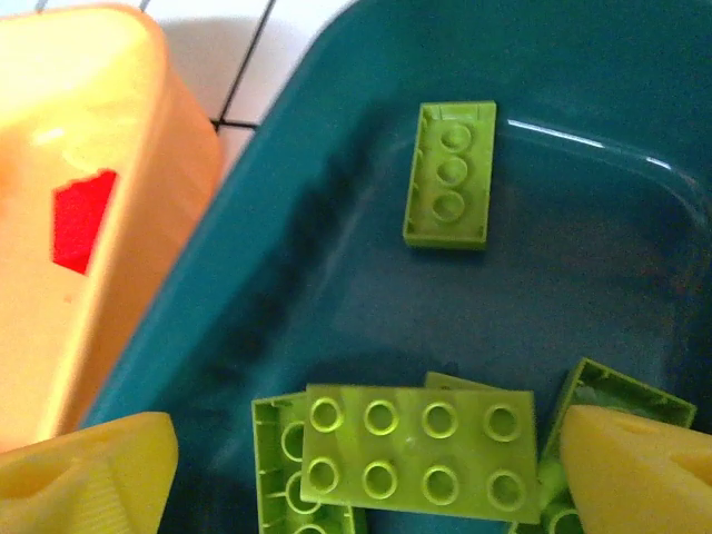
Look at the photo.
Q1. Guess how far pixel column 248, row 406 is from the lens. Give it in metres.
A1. The camera is 0.175 m from pixel column 248, row 406.

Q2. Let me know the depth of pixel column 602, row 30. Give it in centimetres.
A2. Its depth is about 14.1 cm.

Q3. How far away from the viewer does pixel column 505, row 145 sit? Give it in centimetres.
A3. Looks like 18.8 cm.

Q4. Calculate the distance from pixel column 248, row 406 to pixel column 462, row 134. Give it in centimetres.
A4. Best guess: 14.2 cm.

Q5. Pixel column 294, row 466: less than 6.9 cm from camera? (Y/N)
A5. N.

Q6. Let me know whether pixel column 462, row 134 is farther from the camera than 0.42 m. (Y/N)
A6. N.

